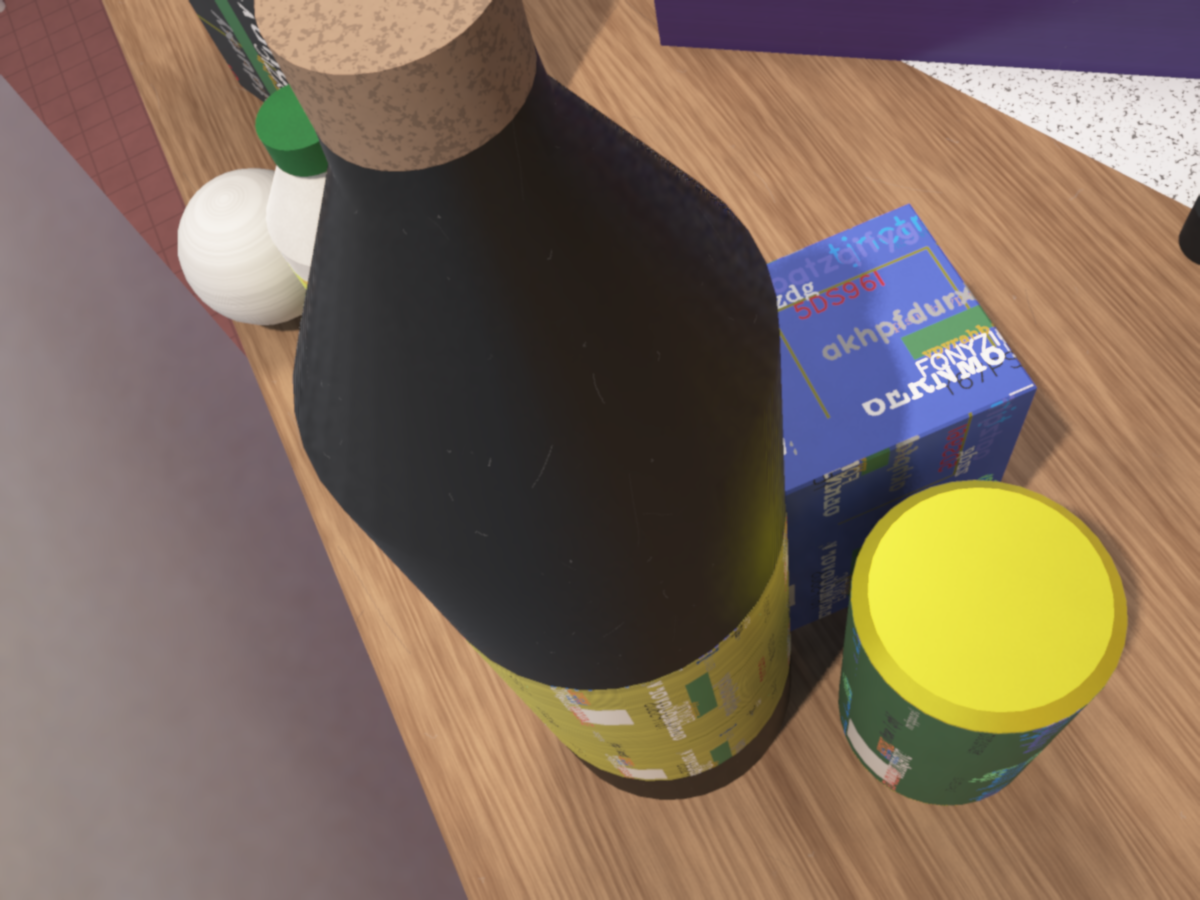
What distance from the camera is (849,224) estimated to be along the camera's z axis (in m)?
0.475

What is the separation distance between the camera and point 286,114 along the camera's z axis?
36.1 cm

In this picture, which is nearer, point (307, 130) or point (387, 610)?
point (307, 130)

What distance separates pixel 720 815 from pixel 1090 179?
11.95 inches

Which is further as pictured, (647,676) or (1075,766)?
(1075,766)

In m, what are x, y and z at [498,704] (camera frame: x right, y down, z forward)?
(-0.037, 0.094, 0.407)

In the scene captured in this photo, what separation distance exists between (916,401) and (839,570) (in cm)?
8.4

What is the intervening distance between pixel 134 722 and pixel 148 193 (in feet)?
4.155

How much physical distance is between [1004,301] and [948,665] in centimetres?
22.6

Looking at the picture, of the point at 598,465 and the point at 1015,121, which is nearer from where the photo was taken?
the point at 598,465

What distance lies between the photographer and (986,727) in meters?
0.263

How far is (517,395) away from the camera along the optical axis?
0.515 ft

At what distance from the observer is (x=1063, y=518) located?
27.9 cm

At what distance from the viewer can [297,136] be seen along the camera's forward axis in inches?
14.01

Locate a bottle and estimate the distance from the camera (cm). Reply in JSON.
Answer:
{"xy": [545, 385], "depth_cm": 15.7}

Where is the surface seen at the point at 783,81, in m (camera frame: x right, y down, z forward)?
(0.086, -0.172, 0.516)

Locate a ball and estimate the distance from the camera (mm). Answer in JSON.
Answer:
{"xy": [237, 251], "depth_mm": 447}

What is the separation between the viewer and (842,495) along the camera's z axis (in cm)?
30.7

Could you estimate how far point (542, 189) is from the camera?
0.144m
